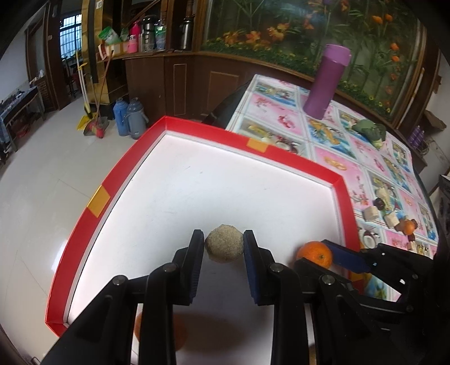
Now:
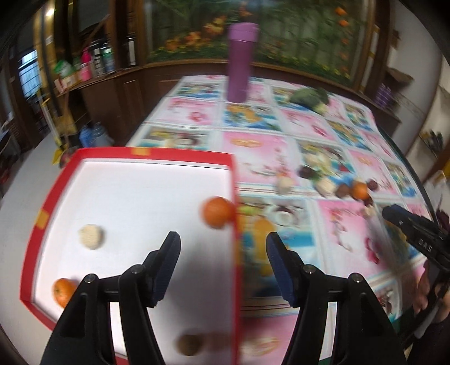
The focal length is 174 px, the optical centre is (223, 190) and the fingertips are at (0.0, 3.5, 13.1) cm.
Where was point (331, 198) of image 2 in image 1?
[392, 230]
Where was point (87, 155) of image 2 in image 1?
[173, 127]
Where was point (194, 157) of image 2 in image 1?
[309, 168]
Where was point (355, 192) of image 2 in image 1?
[406, 228]
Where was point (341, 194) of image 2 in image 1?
[398, 228]
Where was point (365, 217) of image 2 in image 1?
[409, 250]
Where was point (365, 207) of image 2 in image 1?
[409, 242]
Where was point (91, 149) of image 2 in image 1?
[179, 122]
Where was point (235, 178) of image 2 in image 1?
[348, 200]
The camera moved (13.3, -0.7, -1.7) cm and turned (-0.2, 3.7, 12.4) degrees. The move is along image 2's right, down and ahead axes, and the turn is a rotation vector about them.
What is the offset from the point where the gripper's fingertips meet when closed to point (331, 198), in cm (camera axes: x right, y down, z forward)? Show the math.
Same point in image 1: (392, 230)
Lens distortion: too large to triangulate
Estimated depth ≈ 22.9 cm
Right of the camera ≈ 16.5 cm
Down from the camera ≈ 1.3 cm
From the fingertips = (right, down, depth) − fingertips = (16.5, 1.3, 22.9) − (0.0, 3.5, 13.1) = (16.5, -2.2, 9.8) cm
Between the fingers? no
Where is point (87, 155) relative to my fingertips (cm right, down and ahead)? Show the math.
Same point in image 1: (173, 127)
Lens distortion: too large to triangulate
Estimated depth ≈ 22.3 cm
Right of the camera ≈ -22.8 cm
Down from the camera ≈ -5.9 cm
From the fingertips = (right, down, depth) − fingertips = (-22.8, -5.9, 22.3) − (0.0, 3.5, 13.1) = (-22.8, -9.4, 9.2) cm
Between the fingers? no
